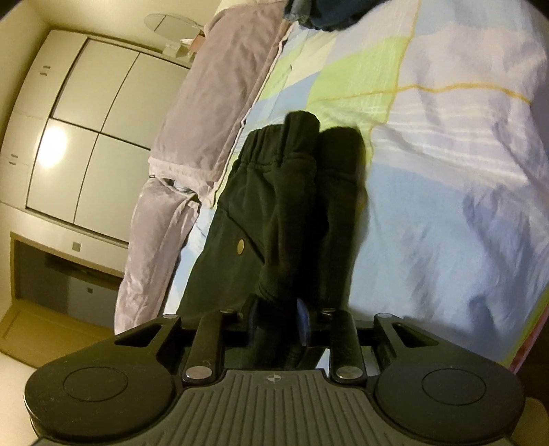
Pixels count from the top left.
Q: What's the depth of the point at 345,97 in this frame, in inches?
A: 9.2 in or so.
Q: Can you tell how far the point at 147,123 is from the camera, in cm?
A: 193.5 cm.
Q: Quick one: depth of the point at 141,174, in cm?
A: The camera is 206.0 cm from the point at 141,174.
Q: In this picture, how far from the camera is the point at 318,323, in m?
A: That's 0.094 m.
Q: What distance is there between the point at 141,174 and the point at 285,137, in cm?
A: 232.8 cm
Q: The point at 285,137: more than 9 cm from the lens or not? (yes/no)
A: Yes
